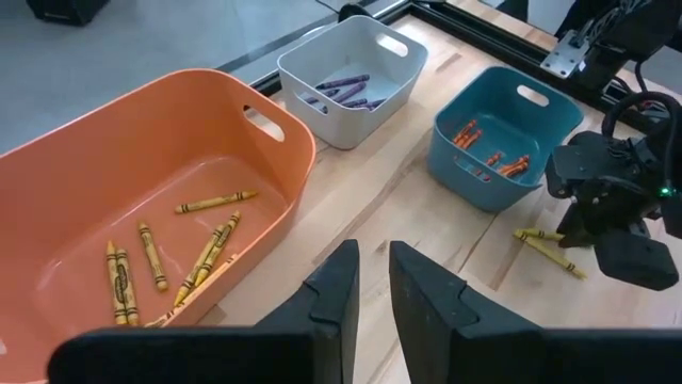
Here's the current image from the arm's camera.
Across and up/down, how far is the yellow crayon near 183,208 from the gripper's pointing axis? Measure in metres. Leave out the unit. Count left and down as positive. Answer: +0.191, +0.090
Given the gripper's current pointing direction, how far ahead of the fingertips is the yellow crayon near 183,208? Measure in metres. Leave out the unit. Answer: 0.261
